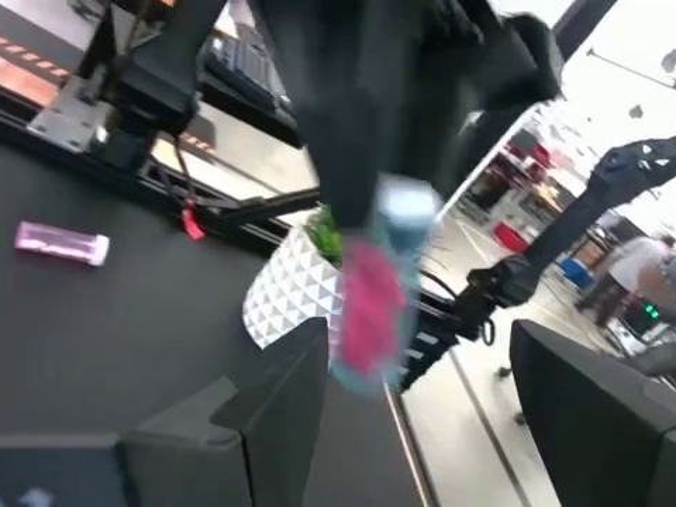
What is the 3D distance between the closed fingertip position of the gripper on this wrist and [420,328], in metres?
0.68

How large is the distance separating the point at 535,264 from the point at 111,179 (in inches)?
27.41

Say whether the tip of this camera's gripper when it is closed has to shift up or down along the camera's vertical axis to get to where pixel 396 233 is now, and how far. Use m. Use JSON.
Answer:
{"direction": "up", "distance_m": 0.025}

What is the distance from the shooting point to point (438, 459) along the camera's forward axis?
1.86 m

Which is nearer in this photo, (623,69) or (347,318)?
(347,318)

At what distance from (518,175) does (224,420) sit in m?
5.60

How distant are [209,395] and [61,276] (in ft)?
1.29

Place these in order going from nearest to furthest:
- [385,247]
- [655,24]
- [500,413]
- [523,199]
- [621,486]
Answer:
[621,486] < [385,247] < [500,413] < [655,24] < [523,199]

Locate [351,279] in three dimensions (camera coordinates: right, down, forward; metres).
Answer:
(0.004, 0.007, 0.126)

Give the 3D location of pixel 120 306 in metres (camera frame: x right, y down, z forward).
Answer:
(-0.188, 0.046, 0.413)

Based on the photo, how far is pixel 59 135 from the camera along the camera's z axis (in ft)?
1.68

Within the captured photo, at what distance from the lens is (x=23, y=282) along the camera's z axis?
374 millimetres

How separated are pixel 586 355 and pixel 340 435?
1.319 feet

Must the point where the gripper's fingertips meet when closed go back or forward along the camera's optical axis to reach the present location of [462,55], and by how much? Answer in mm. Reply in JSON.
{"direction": "forward", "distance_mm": 40}

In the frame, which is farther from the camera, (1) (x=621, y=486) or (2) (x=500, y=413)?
(2) (x=500, y=413)

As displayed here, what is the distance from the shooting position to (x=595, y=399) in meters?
0.07

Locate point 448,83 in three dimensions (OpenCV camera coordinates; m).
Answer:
(0.036, -0.055, 0.146)

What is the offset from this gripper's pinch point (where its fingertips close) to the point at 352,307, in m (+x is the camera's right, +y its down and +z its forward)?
(-0.016, -0.005, 0.021)

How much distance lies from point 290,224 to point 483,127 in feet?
0.99

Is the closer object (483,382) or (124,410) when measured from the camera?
(124,410)

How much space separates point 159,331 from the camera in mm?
416

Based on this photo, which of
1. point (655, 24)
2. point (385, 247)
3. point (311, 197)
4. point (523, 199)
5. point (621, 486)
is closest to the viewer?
point (621, 486)

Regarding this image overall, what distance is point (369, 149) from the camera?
11.1 centimetres

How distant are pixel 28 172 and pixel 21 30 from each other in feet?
8.56

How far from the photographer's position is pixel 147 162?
0.56 m

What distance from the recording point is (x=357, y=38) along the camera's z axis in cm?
11.3

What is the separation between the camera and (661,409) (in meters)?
0.06
